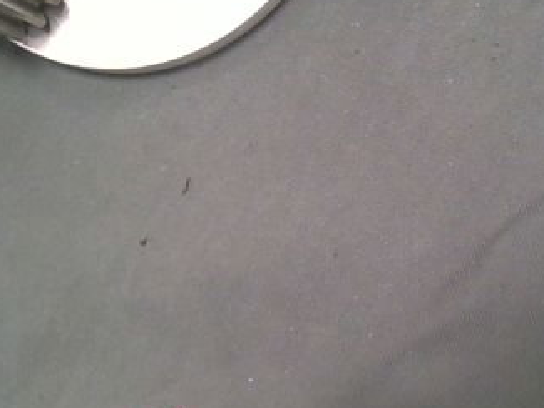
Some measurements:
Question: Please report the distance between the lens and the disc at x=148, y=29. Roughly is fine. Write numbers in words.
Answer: twenty-one centimetres

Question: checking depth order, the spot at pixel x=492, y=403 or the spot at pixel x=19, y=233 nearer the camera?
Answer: the spot at pixel x=492, y=403

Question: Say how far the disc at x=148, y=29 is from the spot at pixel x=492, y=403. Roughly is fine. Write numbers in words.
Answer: fifteen centimetres

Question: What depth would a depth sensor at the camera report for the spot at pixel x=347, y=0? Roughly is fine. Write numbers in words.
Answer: twenty centimetres

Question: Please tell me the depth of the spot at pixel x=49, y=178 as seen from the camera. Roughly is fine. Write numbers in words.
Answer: twenty-two centimetres

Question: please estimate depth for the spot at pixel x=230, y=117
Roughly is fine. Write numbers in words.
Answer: twenty-one centimetres

